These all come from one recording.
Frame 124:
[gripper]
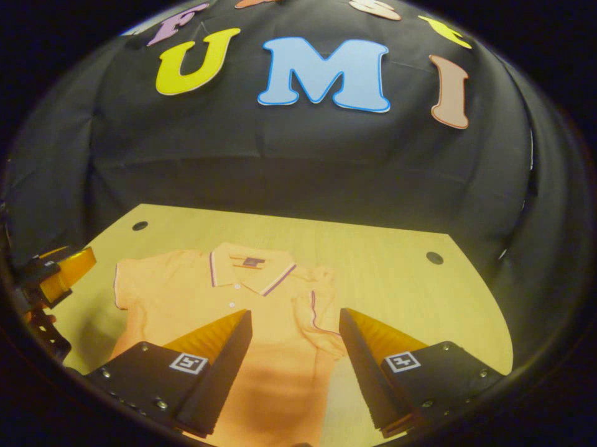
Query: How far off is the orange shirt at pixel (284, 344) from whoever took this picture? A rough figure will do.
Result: Roughly 24 cm
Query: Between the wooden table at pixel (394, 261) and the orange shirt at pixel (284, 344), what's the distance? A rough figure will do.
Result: Roughly 32 cm
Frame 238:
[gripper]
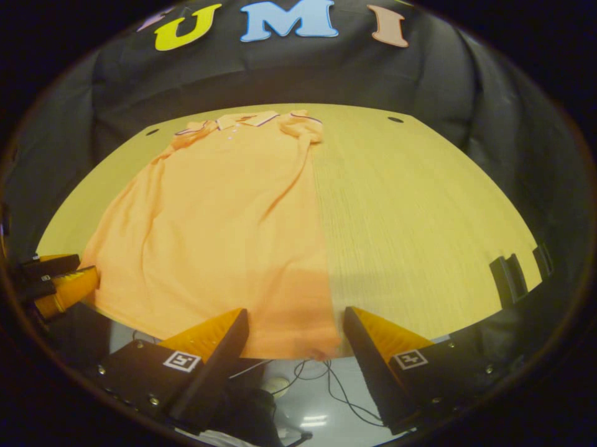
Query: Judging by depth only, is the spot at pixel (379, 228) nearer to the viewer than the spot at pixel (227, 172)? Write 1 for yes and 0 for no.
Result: 1
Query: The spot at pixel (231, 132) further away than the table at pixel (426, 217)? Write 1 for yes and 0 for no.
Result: 1
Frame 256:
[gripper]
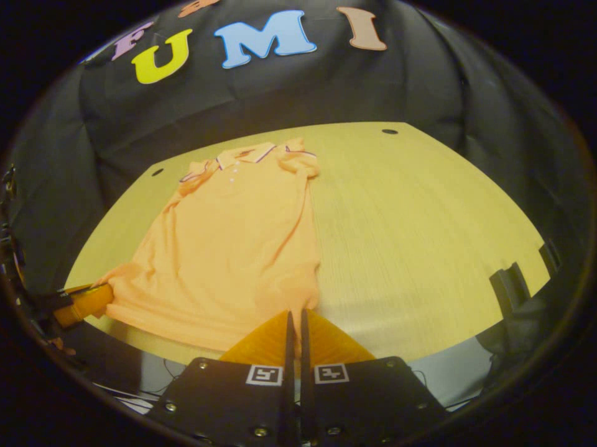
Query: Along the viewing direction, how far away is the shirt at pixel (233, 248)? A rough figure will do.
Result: Roughly 27 cm
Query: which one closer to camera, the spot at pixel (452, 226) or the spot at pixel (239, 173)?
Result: The spot at pixel (452, 226)
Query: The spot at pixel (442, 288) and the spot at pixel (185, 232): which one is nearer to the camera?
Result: The spot at pixel (442, 288)
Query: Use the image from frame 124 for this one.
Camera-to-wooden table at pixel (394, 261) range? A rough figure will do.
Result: Roughly 42 cm
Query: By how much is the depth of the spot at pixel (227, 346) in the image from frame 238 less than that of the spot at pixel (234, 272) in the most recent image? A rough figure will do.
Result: 15 cm
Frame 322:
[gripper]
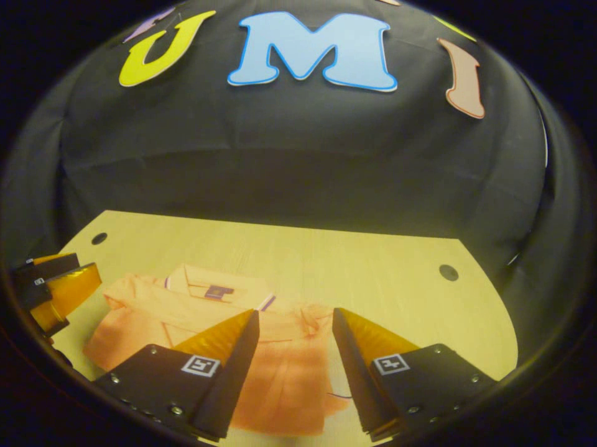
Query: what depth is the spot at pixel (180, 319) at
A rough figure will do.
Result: Roughly 21 cm
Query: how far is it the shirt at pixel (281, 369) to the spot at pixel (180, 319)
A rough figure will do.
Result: Roughly 15 cm
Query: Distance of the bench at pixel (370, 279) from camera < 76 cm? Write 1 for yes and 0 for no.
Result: 1
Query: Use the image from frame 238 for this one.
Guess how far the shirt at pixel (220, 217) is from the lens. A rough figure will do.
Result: Roughly 22 cm
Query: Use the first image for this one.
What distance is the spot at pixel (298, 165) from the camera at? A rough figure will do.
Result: Roughly 52 cm
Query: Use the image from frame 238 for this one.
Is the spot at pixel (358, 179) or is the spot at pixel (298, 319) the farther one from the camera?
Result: The spot at pixel (358, 179)
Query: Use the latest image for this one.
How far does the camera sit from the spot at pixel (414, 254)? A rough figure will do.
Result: Roughly 38 cm
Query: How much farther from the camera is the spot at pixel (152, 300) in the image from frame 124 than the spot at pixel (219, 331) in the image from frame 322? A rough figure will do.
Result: 16 cm
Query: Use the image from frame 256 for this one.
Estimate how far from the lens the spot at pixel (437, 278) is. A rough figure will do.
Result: Roughly 19 cm
